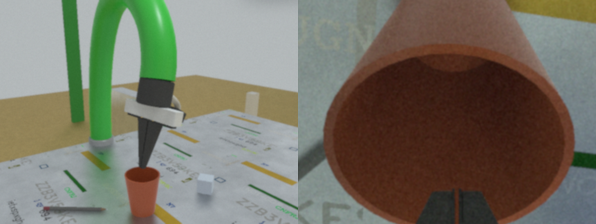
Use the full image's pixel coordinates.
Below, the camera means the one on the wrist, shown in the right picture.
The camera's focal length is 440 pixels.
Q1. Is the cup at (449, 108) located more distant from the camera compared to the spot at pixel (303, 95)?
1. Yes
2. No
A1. 2. No

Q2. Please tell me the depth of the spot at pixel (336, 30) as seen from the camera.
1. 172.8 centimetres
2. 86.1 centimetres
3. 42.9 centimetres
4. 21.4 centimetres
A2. 4. 21.4 centimetres

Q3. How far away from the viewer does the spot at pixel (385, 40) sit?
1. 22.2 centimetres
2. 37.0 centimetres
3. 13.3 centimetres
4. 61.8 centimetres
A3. 3. 13.3 centimetres

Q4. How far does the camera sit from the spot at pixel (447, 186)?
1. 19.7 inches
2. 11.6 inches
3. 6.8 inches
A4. 3. 6.8 inches

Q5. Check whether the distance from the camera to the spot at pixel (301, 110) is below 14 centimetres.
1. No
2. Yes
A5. 1. No

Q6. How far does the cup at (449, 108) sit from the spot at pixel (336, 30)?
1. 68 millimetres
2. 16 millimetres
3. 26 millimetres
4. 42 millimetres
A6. 1. 68 millimetres

